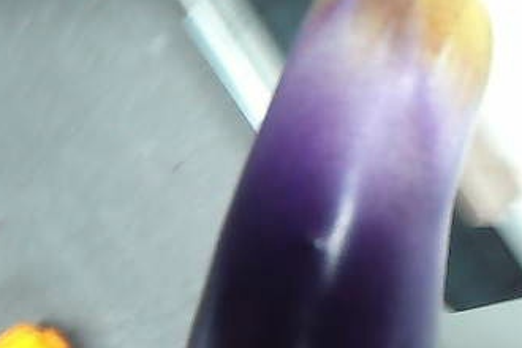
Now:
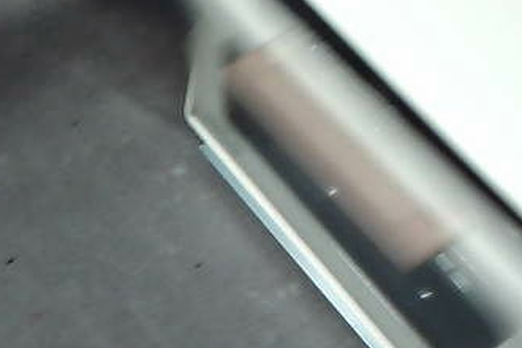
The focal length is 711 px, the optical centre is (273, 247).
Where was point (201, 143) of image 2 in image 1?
[185, 14]
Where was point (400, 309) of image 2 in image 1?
hidden
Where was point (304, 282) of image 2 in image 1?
hidden
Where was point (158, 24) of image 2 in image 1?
out of view
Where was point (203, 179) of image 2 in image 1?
[182, 61]
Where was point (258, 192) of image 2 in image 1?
[247, 90]
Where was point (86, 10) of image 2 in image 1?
out of view
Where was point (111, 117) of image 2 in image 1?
out of view
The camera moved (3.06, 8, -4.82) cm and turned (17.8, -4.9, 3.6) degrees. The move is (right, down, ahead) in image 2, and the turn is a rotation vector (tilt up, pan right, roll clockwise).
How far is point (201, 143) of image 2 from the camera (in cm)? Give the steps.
Match in image 1: (185, 14)
Lens distortion: small
With the camera's turn undone = (185, 14) rotated by (-17.8, 4.9, -3.6) degrees = (243, 247)
Disparity in y = 247 - 143 = 104 px
Pixels from centre = 247 - 247 = 0 px
Depth = (focal length * move down - pixels from centre * move ahead) / disparity = (711 * 8 - 0 * (-4.82)) / 104 = (5688 - 0) / 104 = 5688 / 104 = 54.7 cm
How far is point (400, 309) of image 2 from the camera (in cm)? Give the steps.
Match in image 1: hidden, so can't triangulate
Depth by eye ≈ 42.7 cm
